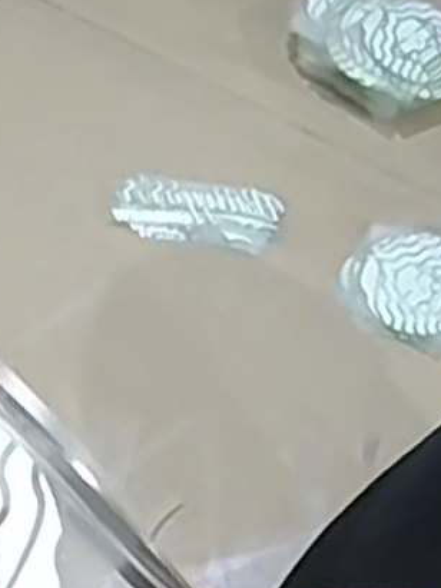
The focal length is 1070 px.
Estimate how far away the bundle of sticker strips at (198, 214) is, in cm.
71.6
